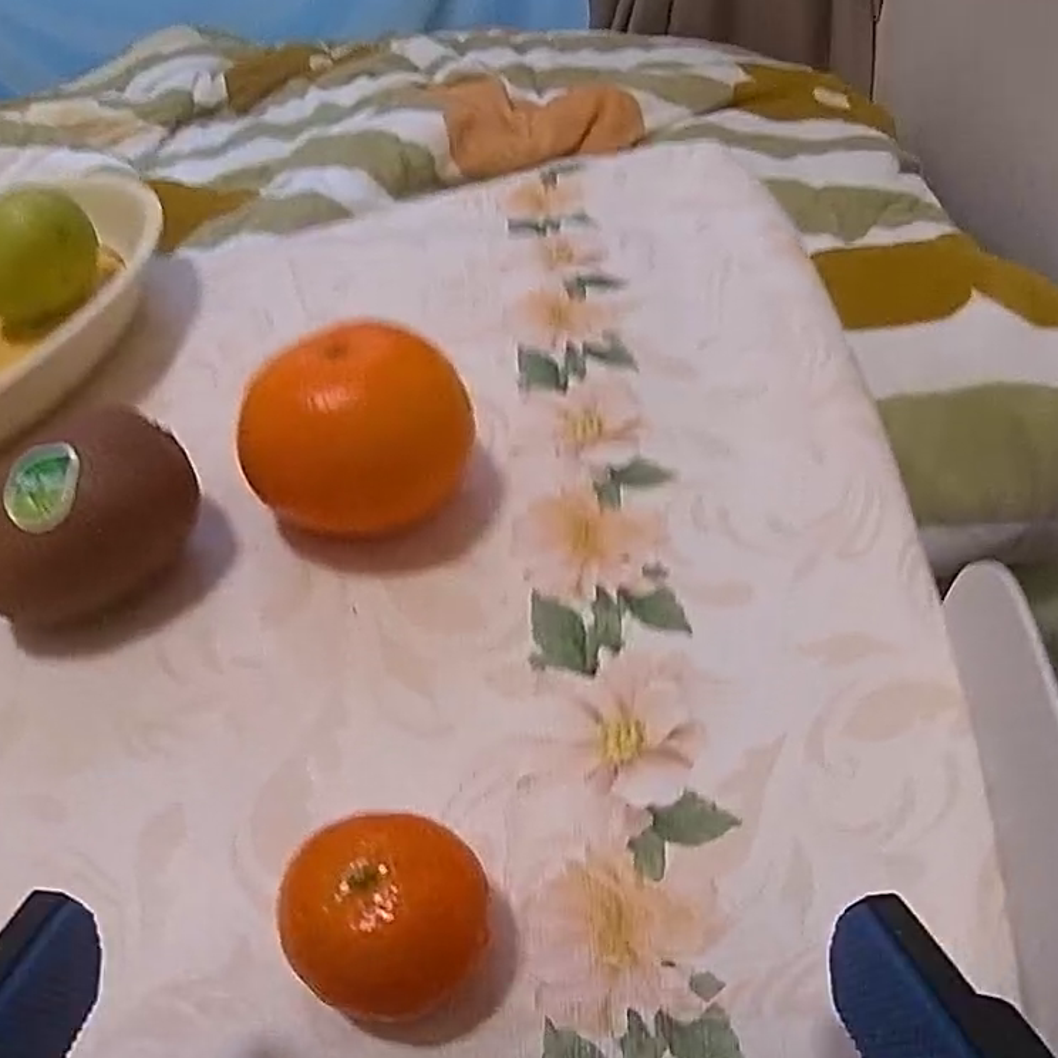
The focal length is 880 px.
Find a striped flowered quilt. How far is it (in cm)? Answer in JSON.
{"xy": [956, 312], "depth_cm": 41.1}
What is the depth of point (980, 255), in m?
0.442
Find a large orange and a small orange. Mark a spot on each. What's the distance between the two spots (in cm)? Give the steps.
Large orange: at (354, 425), depth ≈ 19.0 cm
Small orange: at (386, 916), depth ≈ 13.5 cm
Difference in the image plane ≈ 9.4 cm
Depth difference = 19.0 - 13.5 = 5.5 cm
Straight-line distance = √(difference in the image plane² + depth difference²) = √(9.4² + 5.5²) = 10.9 cm
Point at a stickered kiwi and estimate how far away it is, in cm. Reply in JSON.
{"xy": [84, 514], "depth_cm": 18.5}
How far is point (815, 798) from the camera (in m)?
0.166
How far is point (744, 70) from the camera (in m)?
0.847
